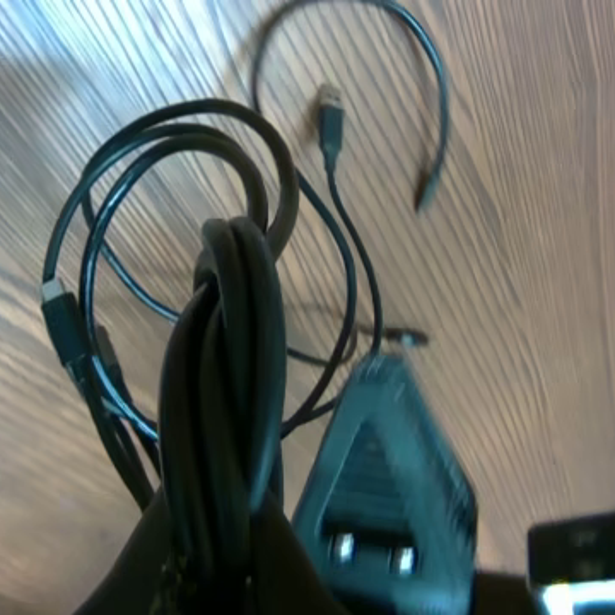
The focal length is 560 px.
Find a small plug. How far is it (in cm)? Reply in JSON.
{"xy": [332, 111], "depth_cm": 32.1}
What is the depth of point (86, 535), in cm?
40.5
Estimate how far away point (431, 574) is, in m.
0.191
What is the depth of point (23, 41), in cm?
24.8
